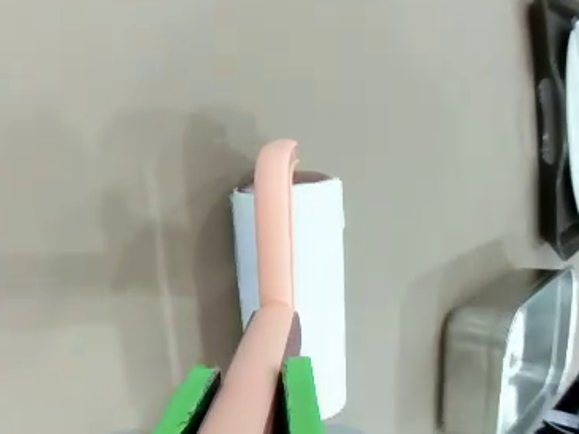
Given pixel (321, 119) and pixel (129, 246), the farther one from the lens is pixel (321, 119).
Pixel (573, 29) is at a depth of 0.587 m.
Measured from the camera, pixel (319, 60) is 0.287 m away.
